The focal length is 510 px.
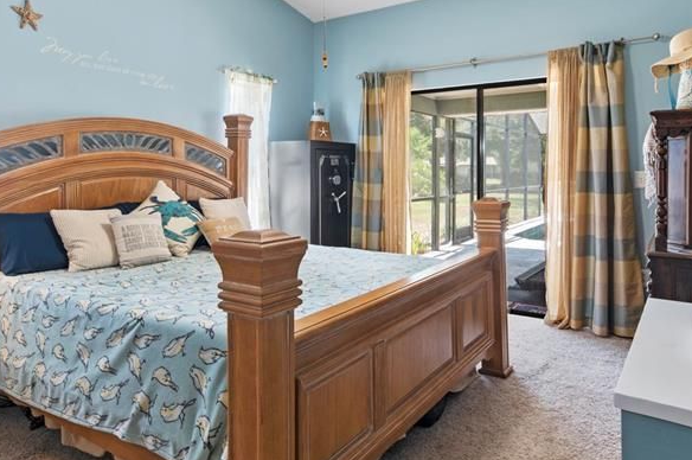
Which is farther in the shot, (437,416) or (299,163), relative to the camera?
(299,163)

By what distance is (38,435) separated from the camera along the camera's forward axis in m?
2.53

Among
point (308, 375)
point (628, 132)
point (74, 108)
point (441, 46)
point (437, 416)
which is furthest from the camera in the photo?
point (441, 46)

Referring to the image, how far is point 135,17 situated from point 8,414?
2.69m

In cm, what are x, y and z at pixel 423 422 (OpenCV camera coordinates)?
(37, 92, 265)

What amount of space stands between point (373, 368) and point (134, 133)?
261 cm

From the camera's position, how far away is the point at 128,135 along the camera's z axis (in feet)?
11.9

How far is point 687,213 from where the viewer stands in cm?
243

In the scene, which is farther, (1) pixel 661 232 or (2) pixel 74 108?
(2) pixel 74 108

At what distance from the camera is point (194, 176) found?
13.3 feet

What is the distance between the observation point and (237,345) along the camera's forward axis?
1437mm

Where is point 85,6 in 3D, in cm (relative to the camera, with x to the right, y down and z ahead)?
(-178, -153, 330)

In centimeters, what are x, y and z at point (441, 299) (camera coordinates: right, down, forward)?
(46, 32, 256)

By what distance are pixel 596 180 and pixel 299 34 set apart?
10.5 ft

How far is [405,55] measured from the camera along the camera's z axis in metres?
4.88

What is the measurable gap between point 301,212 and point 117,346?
2.97 metres

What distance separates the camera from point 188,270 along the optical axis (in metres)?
2.87

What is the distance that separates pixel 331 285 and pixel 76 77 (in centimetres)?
230

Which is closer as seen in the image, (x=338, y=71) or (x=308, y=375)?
(x=308, y=375)

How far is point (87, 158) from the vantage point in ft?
10.8

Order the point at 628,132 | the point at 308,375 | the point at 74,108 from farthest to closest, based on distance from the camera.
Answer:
the point at 628,132 → the point at 74,108 → the point at 308,375

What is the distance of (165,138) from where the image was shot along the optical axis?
152 inches

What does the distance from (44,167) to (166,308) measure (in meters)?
1.72
